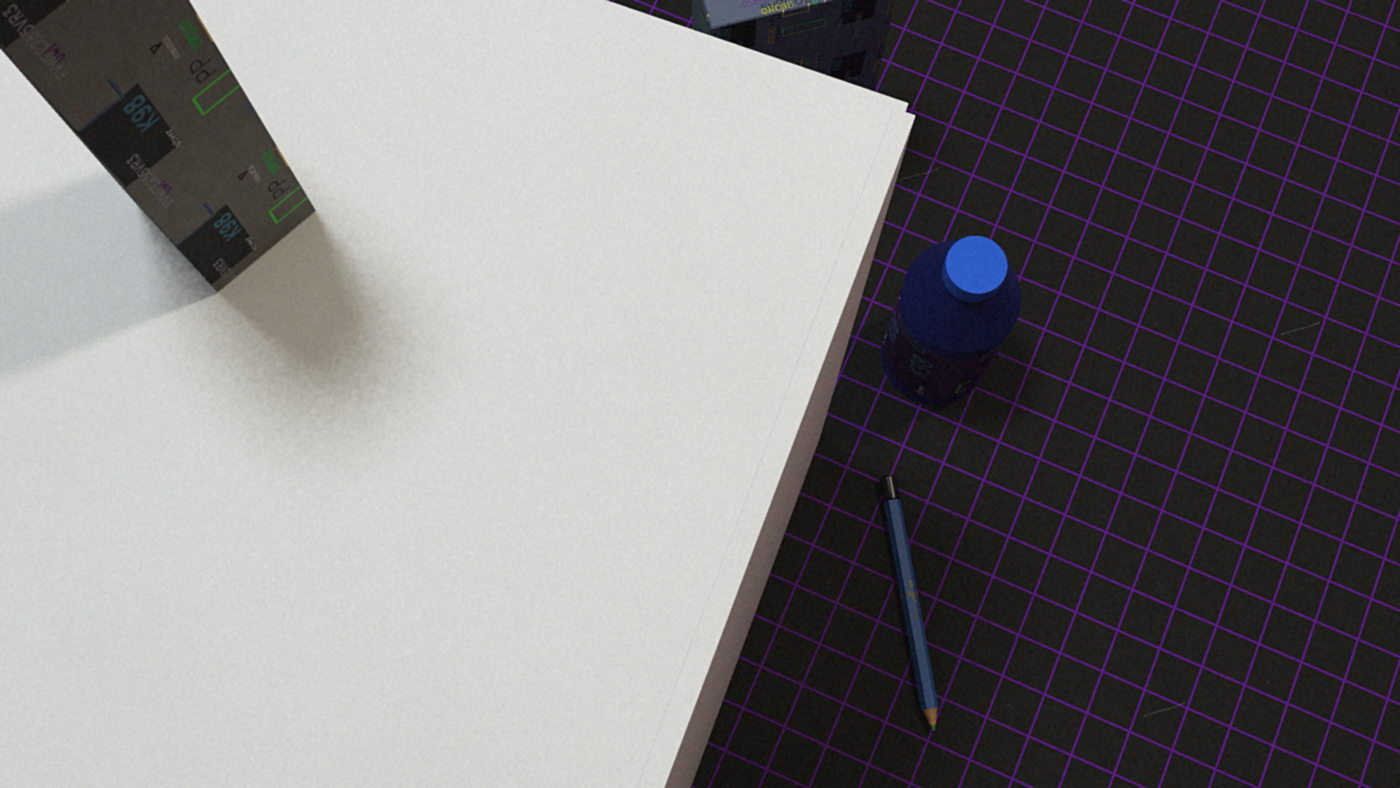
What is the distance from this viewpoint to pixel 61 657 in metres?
0.458

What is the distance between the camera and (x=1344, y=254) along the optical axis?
935 mm

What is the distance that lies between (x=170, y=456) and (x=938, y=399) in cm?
51.4

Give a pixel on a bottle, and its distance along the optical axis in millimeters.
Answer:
(950, 320), 799 millimeters

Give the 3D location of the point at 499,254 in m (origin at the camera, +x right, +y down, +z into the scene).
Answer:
(-0.062, -0.043, 0.492)

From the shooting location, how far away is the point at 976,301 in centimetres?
78.3

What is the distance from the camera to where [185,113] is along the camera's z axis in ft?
1.329

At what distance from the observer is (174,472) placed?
1.553 ft

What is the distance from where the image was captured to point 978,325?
0.799 meters

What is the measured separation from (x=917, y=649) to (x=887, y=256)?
0.231m

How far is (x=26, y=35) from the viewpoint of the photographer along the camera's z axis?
341 millimetres

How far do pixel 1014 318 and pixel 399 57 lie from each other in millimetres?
403

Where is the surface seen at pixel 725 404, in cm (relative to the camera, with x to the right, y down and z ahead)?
(0.8, 0.3, 47.9)

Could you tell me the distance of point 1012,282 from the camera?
81.0 centimetres

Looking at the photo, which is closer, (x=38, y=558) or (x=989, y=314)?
(x=38, y=558)

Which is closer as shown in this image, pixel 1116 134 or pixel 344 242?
pixel 344 242

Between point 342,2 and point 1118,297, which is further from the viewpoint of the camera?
point 1118,297

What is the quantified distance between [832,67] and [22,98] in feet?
1.452
